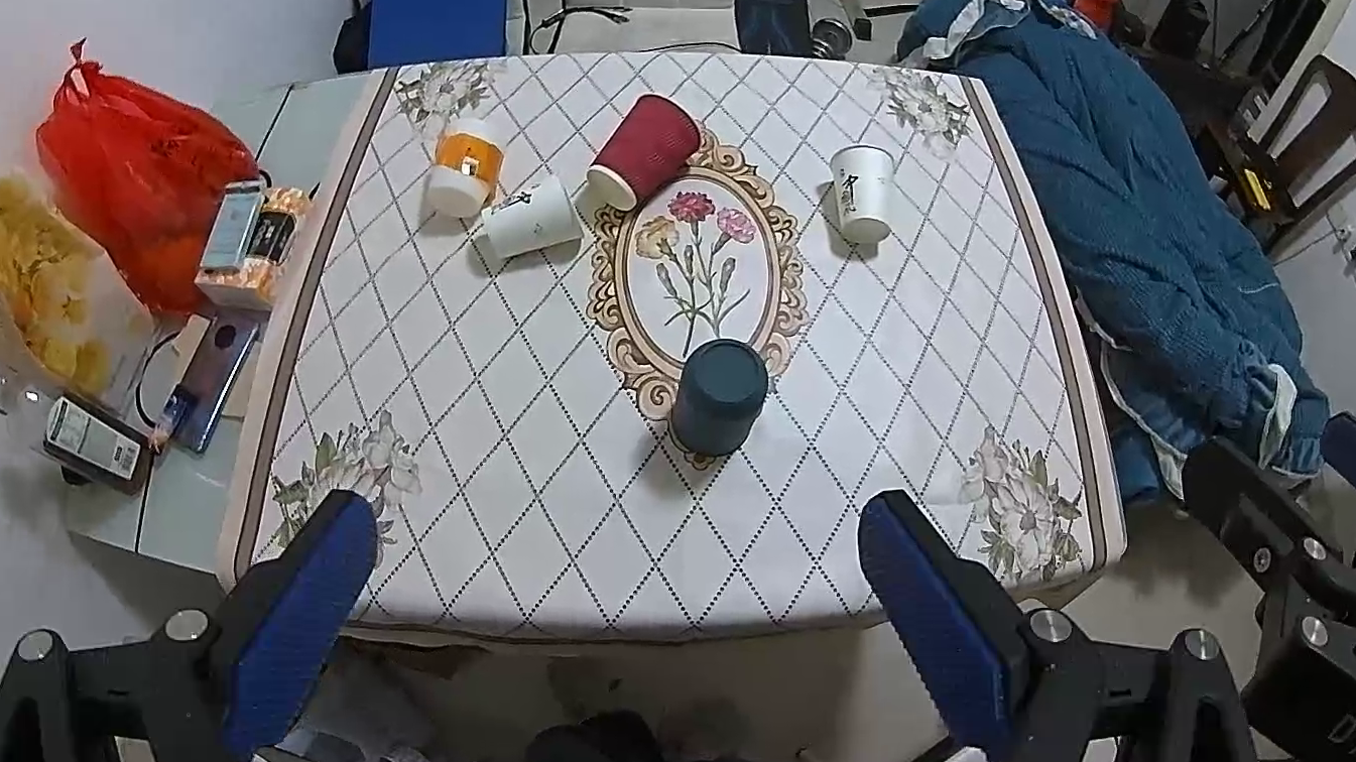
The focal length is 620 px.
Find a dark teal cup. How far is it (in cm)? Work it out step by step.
Location: (719, 392)
Endpoints: (679, 385), (760, 412)
Apparent size = sqrt((760 - 679)^2 + (412 - 385)^2) = 85 px
Actual size: about 6.4 cm
Depth = focal length * actual size / apparent size = 620 * 6.4 / 85 = 46.7 cm
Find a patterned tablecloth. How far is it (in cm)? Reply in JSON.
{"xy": [508, 419], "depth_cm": 54.1}
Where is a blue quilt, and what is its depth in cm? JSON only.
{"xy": [1144, 236], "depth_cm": 98.7}
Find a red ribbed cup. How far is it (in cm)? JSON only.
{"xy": [642, 149], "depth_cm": 60.9}
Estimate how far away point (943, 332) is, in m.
0.57
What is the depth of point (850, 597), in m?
0.45
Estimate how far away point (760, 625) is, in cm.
45.0
